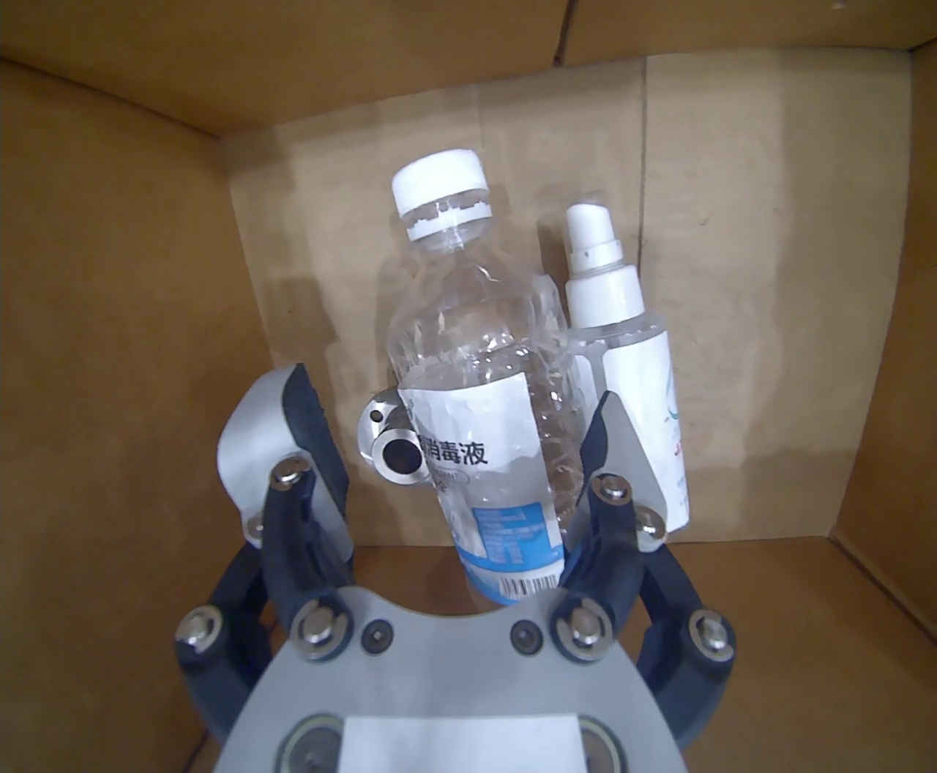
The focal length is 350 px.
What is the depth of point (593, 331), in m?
0.128
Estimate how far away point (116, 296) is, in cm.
10.8
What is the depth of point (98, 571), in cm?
9.6
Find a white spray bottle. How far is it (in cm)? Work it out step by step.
Location: (619, 345)
Edge pixels: (579, 374), (670, 361)
Span in the image = sqrt((670 - 579)**2 + (374 - 361)**2) = 92 px
Actual span ~ 3.4 cm
Distance from the camera = focal length * actual span / span in the image = 350 * 3.4 / 92 = 12.9 cm
